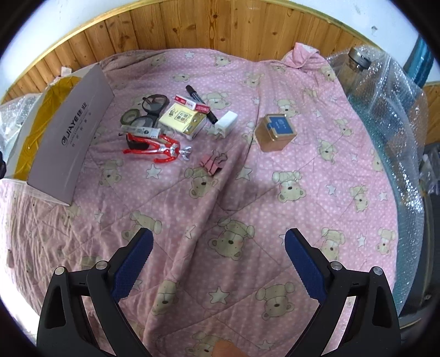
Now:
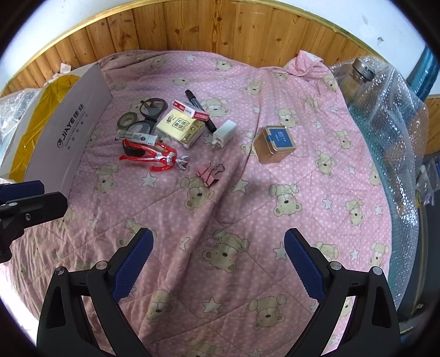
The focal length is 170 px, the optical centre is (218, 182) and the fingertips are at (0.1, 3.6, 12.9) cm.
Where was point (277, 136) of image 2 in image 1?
[278, 124]
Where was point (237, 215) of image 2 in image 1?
[241, 202]
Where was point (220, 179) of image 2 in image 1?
[223, 167]
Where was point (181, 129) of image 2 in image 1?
[183, 122]
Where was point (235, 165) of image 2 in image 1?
[238, 154]
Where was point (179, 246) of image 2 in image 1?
[185, 235]
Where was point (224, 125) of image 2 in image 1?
[225, 115]
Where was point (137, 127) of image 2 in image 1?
[140, 122]
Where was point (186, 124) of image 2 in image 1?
[188, 116]
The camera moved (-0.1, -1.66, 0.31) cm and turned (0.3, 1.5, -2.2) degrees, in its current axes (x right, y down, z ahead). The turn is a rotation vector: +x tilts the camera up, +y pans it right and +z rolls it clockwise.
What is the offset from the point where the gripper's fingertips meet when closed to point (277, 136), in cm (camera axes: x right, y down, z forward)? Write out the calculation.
Match in image 1: (278, 124)
Lens distortion: small
Without the rotation = (278, 124) rotated by (-0.3, -1.5, 2.2) degrees = (275, 128)
Disparity in y = 128 - 136 = -8 px, too small to triangulate
Depth by eye ≈ 25.3 cm
Right of the camera ≈ 9.6 cm
Down from the camera ≈ -7.3 cm
From the fingertips = (right, down, depth) - fingertips = (9.6, -7.3, 25.3) - (0.1, 3.6, 12.9) = (9.5, -10.9, 12.4) cm
Is that point where the fingertips would close? no
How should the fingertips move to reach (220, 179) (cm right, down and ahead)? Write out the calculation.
Match in image 1: (223, 167)
Lens distortion: small
Without the rotation = (223, 167) rotated by (-0.3, -1.5, 2.2) degrees = (219, 168)
Disparity in y = 168 - 179 = -11 px
Pixels from centre = 168 - 182 = -14 px
Depth = (focal length × move down - pixels from centre × move ahead) / disparity = (170 × (-1.66) - (-14) × 0.31) / (-11) = (-282.2 - (-4.34)) / (-11) = -277.86 / (-11) = 25.3 cm
Right of the camera = (x - centre x) × depth / focal length = (220 - 218) × 25.3 / 170 = 0.3 cm
Down from the camera = (y - centre y) × depth / focal length = (179 - 182) × 25.3 / 170 = -0.4 cm
From the fingertips = (right, down, depth) - fingertips = (0.3, -0.4, 25.3) - (0.1, 3.6, 12.9) = (0.2, -4.0, 12.4) cm
Is that point where the fingertips would close? no
